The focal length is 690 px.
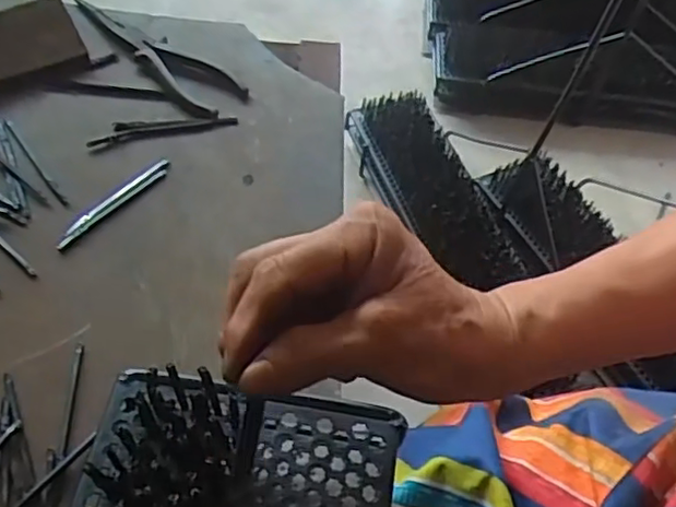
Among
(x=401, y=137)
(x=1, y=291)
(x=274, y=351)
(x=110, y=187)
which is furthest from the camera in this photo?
(x=401, y=137)

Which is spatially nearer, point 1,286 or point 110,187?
point 1,286

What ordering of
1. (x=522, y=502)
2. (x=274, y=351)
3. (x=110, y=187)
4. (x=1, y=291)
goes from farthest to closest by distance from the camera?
(x=110, y=187)
(x=1, y=291)
(x=522, y=502)
(x=274, y=351)

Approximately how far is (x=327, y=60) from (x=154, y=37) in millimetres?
156

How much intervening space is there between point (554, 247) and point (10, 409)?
2.883ft

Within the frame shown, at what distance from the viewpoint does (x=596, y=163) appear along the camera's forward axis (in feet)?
4.490

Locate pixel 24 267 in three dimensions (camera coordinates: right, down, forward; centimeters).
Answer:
(-21.6, 0.9, 47.8)

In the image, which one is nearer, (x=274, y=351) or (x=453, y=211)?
(x=274, y=351)

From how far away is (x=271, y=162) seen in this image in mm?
554

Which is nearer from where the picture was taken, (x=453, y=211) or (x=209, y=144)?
(x=209, y=144)

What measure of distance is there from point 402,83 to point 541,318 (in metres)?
1.353

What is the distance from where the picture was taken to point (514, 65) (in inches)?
52.07

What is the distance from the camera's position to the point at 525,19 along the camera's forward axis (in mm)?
1434

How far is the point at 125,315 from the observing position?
464 mm

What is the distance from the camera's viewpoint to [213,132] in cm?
56.7

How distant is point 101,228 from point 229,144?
12.3cm

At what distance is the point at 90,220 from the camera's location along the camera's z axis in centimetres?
50.1

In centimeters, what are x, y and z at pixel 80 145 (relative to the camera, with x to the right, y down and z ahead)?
(-20.4, -8.5, 54.8)

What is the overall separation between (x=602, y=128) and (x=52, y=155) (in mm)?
1185

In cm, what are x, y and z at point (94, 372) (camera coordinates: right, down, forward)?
(-15.5, 7.5, 43.9)

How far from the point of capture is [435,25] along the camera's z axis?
1.467 metres

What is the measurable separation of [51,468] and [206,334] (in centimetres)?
12.2

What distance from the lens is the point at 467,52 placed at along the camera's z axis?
4.817 feet
